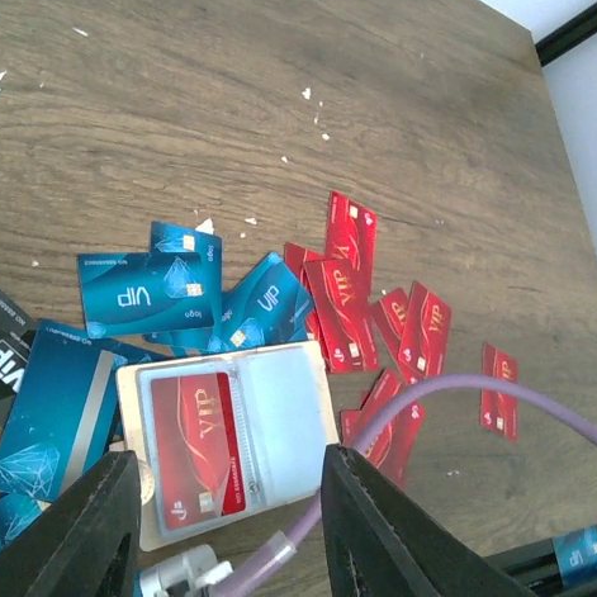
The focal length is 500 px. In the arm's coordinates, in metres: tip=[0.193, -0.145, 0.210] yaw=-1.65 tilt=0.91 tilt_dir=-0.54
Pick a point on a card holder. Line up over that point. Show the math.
Card holder: pixel (288, 407)
Where the gripper would land: (43, 477)
Gap right in the picture: about 0.156 m
Gap up in the picture: about 0.044 m
Picture right, in the arm's axes = (cos(yaw), sin(yaw)) = (cos(-1.65), sin(-1.65)) = (-0.079, -0.997)
Picture up, in the arm's axes = (-sin(yaw), cos(yaw)) = (0.997, -0.079)
Move = gap right * picture right + gap up * picture up = 0.156 * (-0.079, -0.997) + 0.044 * (0.997, -0.079) = (0.032, -0.159) m
Goal = tip + move = (0.193, -0.145) + (0.032, -0.159) = (0.225, -0.304) m
Distance to move = sqrt(0.032^2 + (-0.159)^2) = 0.162 m
Lined up before the move (within 0.02 m)? 0.162 >= 0.02, so no
